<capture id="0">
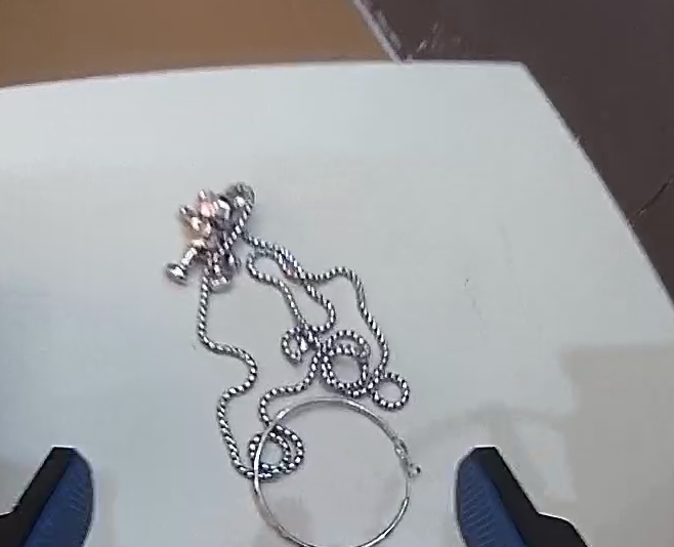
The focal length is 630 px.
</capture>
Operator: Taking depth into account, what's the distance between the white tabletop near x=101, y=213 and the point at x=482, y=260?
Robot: 14.9 cm
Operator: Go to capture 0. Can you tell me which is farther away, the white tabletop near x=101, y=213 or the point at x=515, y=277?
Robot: the point at x=515, y=277
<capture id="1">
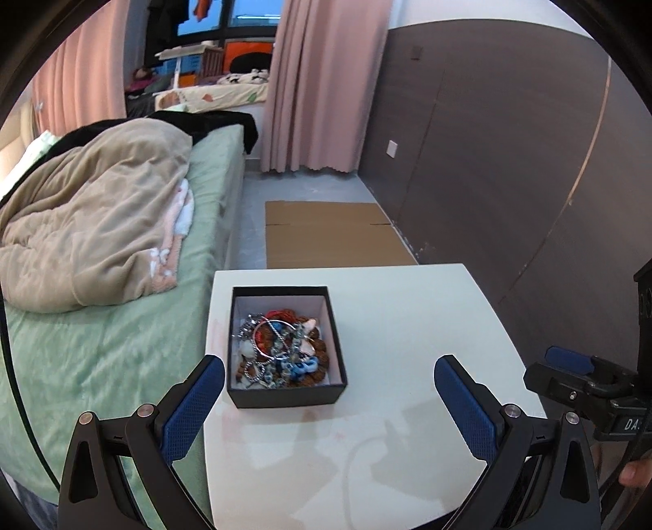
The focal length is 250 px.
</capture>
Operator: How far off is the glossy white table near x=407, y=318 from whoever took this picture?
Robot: 33.9 cm
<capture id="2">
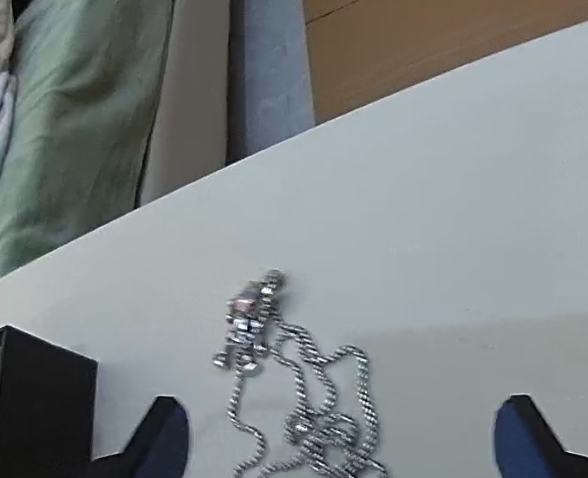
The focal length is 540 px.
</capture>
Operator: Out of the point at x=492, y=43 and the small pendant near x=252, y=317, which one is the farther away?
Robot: the point at x=492, y=43
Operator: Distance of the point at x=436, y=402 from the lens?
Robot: 16.8 cm
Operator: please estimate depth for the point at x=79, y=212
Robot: 50.3 cm
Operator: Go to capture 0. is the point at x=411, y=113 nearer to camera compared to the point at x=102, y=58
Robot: yes
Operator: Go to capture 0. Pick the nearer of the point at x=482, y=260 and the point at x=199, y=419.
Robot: the point at x=199, y=419
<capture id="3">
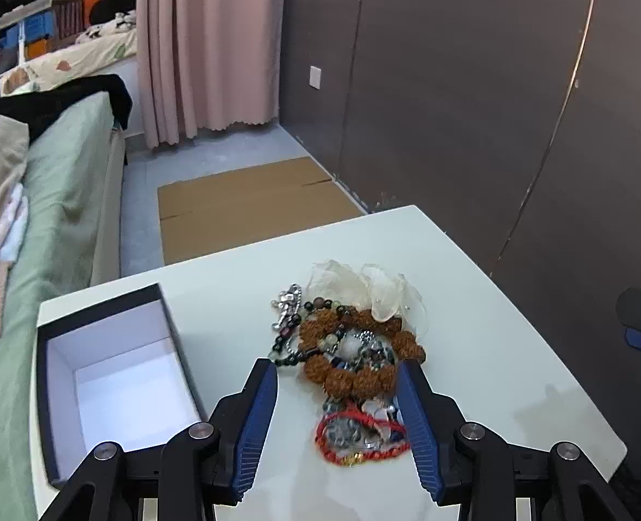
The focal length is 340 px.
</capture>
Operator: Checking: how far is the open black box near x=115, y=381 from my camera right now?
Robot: 20.7 cm
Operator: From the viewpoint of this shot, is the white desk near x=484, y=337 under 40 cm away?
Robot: yes
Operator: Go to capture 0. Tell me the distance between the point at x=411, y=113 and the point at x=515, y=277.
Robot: 9.2 cm
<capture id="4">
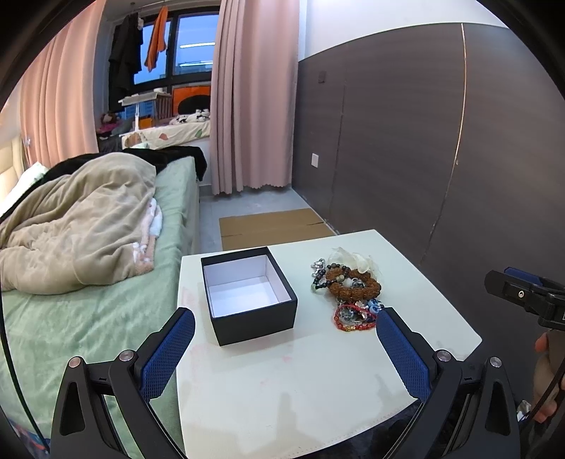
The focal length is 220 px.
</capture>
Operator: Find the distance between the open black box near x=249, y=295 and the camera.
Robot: 32.5 cm
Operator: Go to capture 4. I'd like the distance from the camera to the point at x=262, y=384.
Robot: 21.1 cm
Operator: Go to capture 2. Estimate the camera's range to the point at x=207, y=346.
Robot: 23.2 cm
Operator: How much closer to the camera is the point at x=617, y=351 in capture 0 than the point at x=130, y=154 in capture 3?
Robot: 120.0 cm
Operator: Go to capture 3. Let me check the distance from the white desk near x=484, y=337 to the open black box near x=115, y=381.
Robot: 30.4 cm
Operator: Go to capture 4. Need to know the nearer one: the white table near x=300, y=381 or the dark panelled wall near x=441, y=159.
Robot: the white table
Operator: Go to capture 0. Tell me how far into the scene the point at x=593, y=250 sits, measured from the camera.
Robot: 27.2 cm
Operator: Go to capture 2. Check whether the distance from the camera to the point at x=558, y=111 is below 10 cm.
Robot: no
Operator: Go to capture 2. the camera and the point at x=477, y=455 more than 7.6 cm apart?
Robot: yes
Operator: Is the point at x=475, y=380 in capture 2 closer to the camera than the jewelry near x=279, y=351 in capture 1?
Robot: yes
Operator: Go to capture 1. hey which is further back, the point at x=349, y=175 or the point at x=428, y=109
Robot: the point at x=349, y=175
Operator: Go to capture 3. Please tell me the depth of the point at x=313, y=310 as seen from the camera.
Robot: 26.1 cm
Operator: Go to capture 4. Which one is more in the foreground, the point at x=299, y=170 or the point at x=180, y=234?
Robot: the point at x=180, y=234
